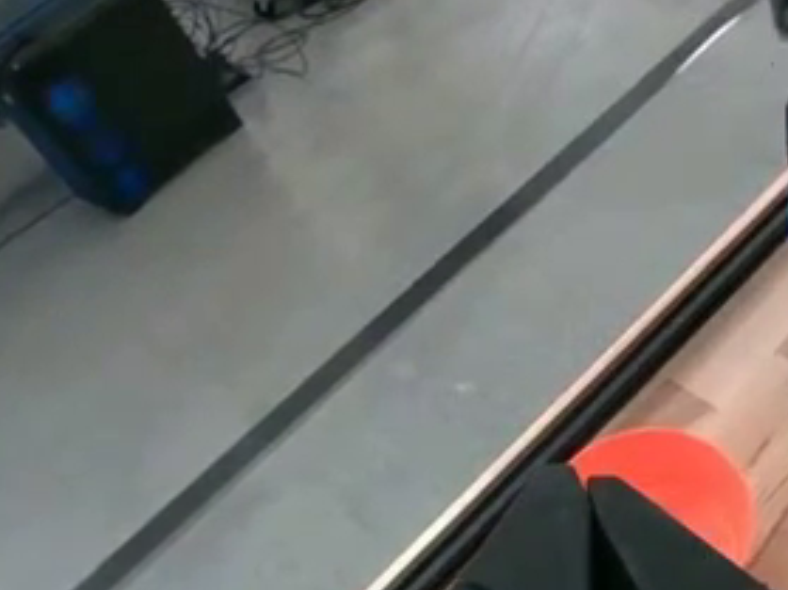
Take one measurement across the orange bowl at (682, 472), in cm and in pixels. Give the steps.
Physical size ≈ 9.5 cm
Edges: (604, 438), (752, 519)
Size in the image = sqrt((752 - 604)^2 + (519 - 438)^2) = 169 px
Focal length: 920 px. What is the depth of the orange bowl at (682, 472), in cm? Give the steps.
Depth = focal length * physical size / size in the image = 920 * 9.5 / 169 = 51.7 cm
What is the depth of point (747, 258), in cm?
63.1
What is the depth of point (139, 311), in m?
2.298
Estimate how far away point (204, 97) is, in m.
2.600
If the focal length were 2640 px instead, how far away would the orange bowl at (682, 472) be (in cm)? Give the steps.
Depth = focal length * physical size / size in the image = 2640 * 9.5 / 169 = 148.4 cm
